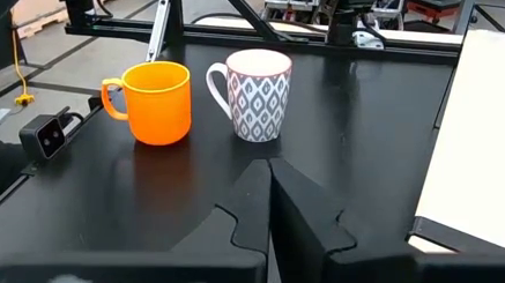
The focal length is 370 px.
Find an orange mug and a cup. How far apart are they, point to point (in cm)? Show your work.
Orange mug: pixel (155, 81), depth ≈ 49.7 cm
Cup: pixel (255, 69), depth ≈ 45.4 cm
Difference across the image ≈ 13.2 cm
Depth difference = 49.7 - 45.4 = 4.3 cm
Total distance = √(difference across the image² + depth difference²) = √(13.2² + 4.3²) = 13.9 cm
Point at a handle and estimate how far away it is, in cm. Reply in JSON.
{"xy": [217, 68], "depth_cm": 48.4}
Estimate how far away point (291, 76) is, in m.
0.664
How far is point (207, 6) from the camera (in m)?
3.184
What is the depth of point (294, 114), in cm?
55.4
